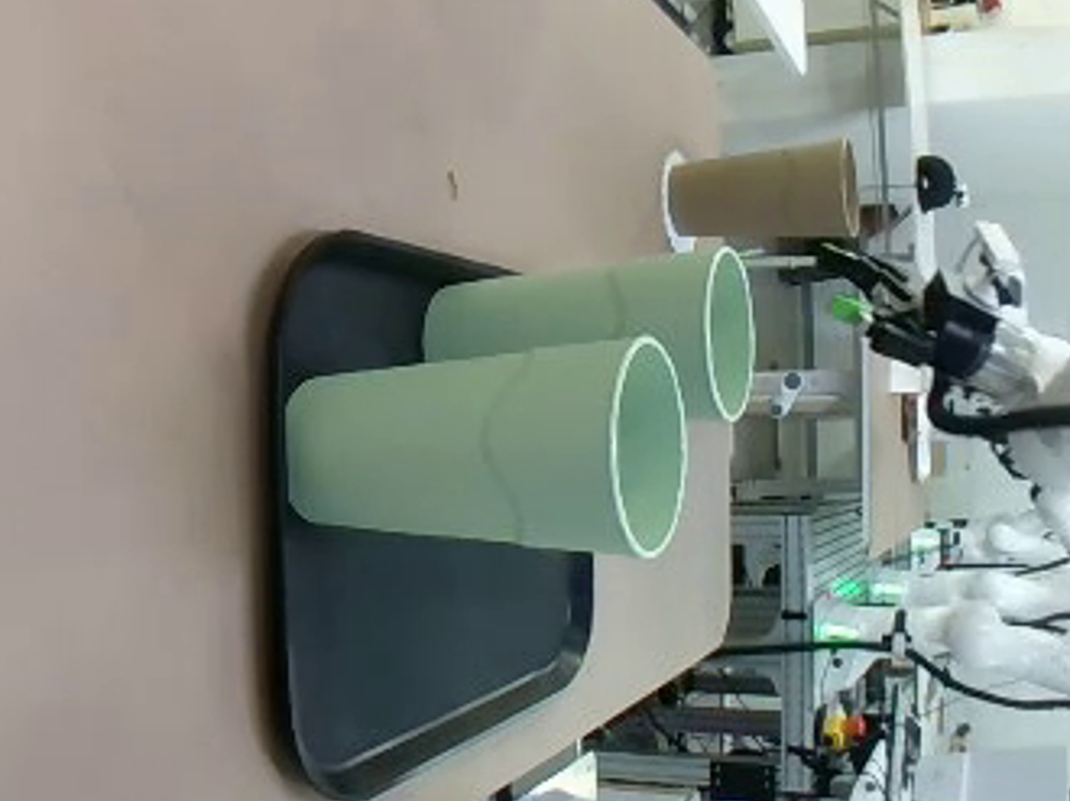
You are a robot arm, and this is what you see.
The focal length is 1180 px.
Determine the length of the brown cup located at (799, 192). Measure in cm. A rough figure will do.
Maybe 16 cm.

How broad is the brown cup located at (799, 192)? Measure in cm. A rough figure will do.
Probably around 8 cm.

How far is the brown cup located at (799, 192) from where the picture was taken? Measure in cm. A rough figure will do.
Its depth is about 96 cm.

